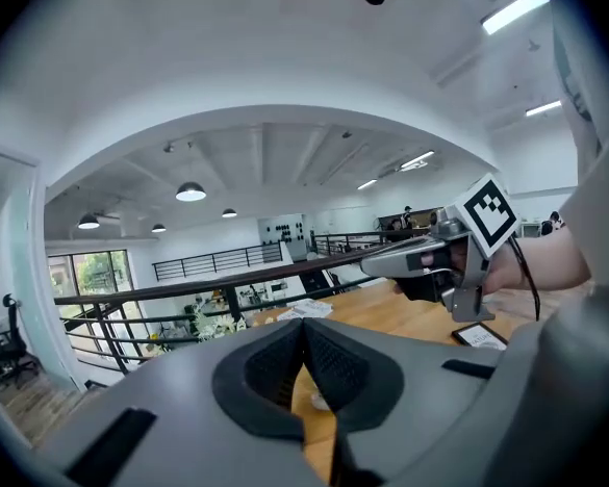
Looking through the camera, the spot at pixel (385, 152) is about 445.7 cm away.
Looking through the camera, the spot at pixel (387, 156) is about 473.0 cm away.
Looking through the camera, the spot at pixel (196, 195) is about 228.1 cm away.
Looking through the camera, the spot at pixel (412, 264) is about 15.6 cm away.
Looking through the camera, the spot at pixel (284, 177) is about 591.9 cm away.
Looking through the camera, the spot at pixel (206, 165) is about 357.4 cm away.
